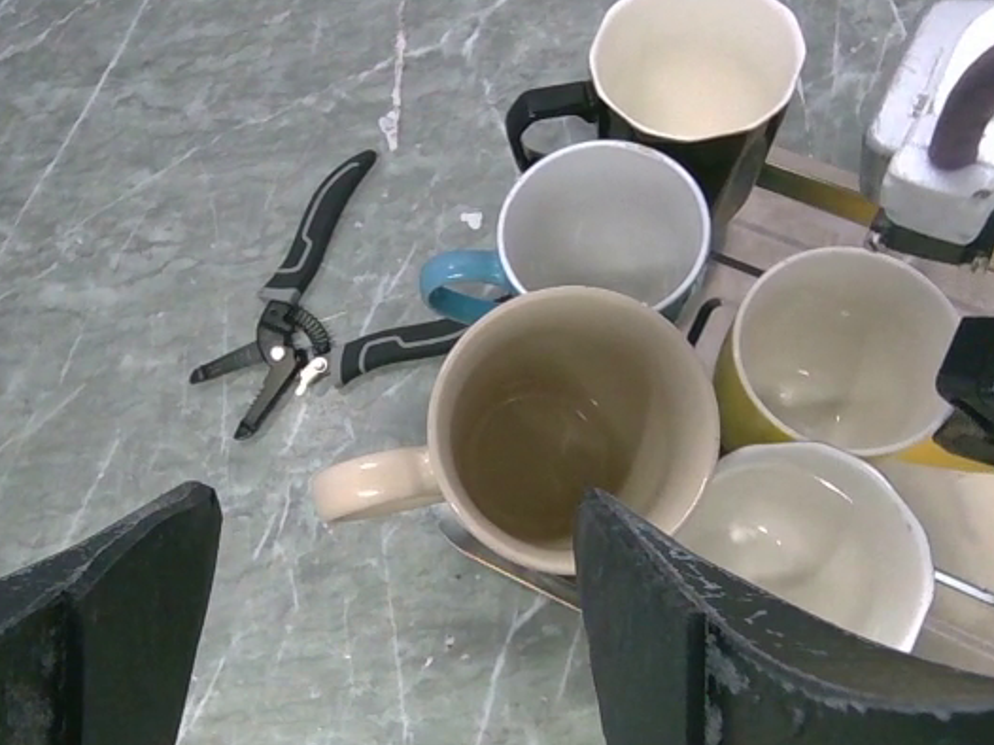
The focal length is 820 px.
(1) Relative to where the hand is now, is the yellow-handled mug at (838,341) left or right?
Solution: right
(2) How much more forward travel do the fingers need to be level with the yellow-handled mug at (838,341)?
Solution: 0.148 m
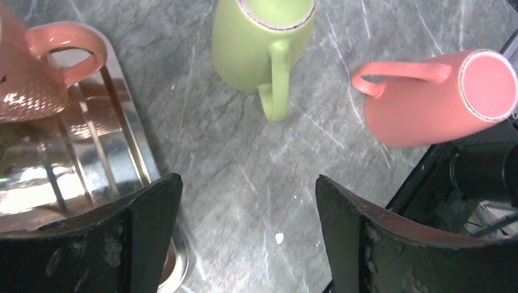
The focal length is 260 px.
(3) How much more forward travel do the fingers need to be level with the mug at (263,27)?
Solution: 0.087 m
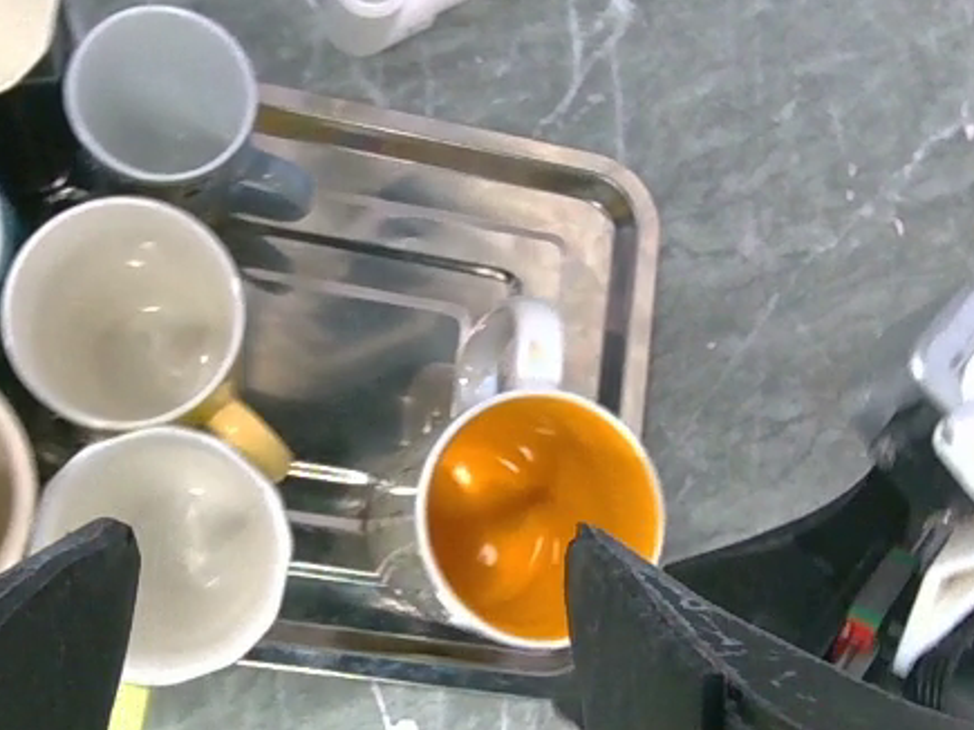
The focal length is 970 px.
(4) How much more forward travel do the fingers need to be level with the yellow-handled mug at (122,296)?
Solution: 0.199 m
